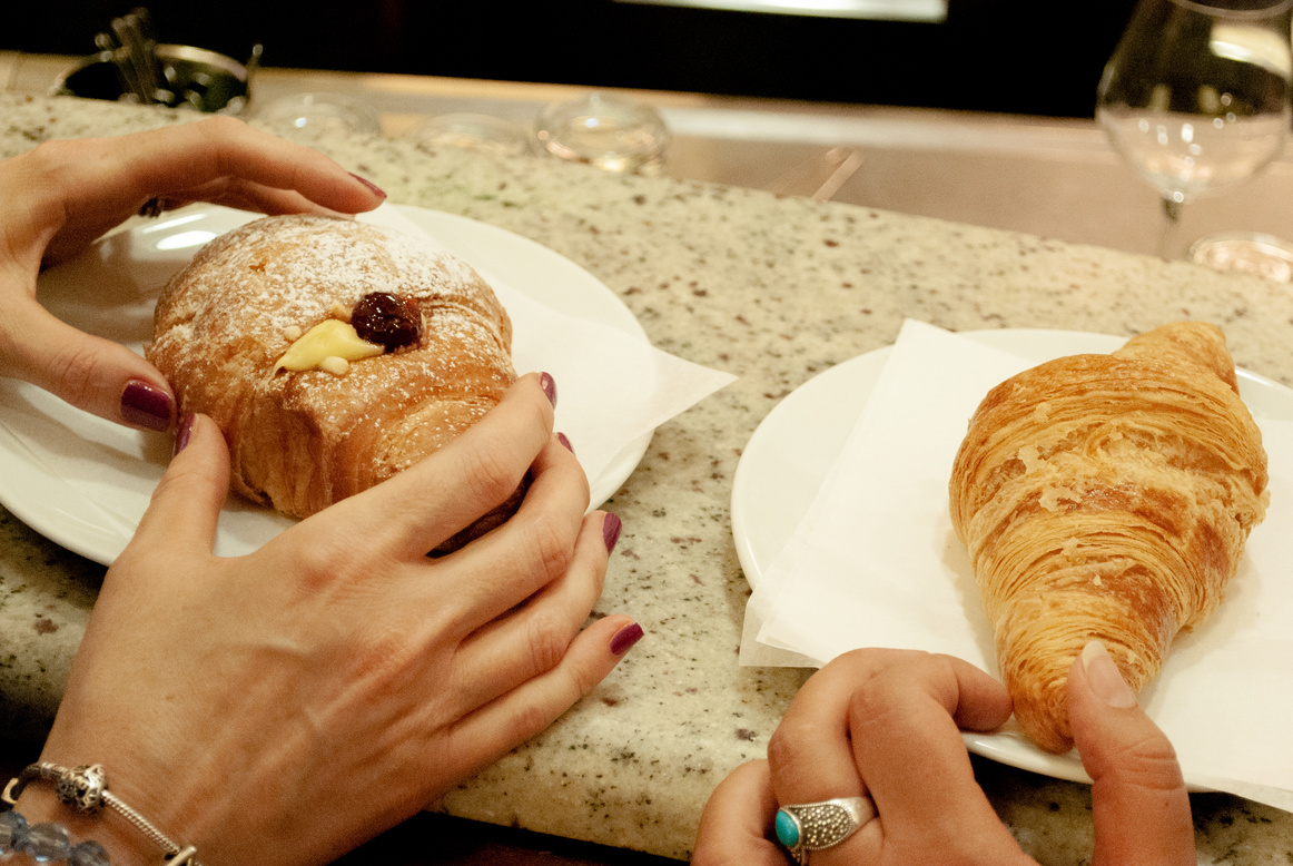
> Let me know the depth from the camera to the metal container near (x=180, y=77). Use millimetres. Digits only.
737
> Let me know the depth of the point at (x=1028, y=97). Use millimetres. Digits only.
831
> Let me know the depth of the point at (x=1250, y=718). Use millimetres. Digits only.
341
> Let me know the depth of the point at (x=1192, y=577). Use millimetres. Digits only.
351
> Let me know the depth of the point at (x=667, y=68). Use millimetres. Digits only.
857
